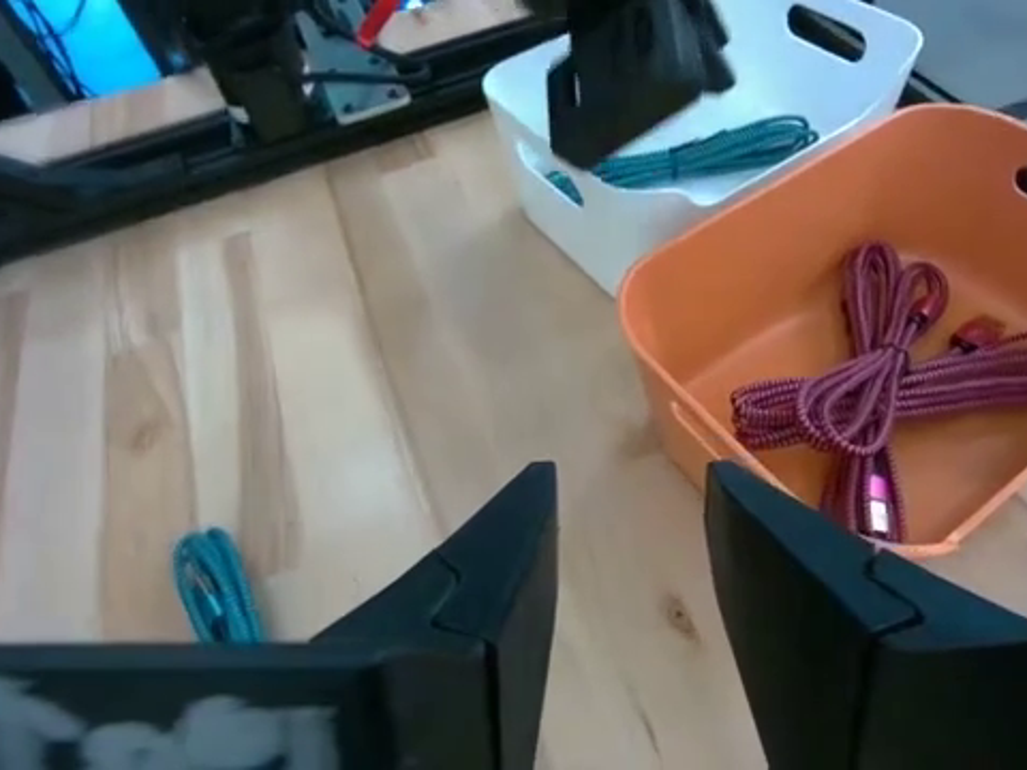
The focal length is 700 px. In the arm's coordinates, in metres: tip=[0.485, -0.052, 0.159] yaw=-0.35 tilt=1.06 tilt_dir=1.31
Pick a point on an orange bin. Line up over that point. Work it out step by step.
Orange bin: at (927, 321)
Where the gripper would land: (684, 741)
Offset right in the picture ≈ 0.124 m
Offset up in the picture ≈ 0.163 m
Picture right, in the arm's axes = (cos(yaw), sin(yaw)) = (cos(-0.35), sin(-0.35)) = (0.939, -0.343)
Picture up, in the arm's axes = (-sin(yaw), cos(yaw)) = (0.343, 0.939)
Move = offset right × picture right + offset up × picture up = 0.124 × (0.939, -0.343) + 0.163 × (0.343, 0.939) = (0.172, 0.111) m
New position = tip + move = (0.485, -0.052) + (0.172, 0.111) = (0.657, 0.059) m
Distance to move = √(0.172² + 0.111²) = 0.205 m
Lined up already (within 0.02 m)? 0.205 ≥ 0.02, so no
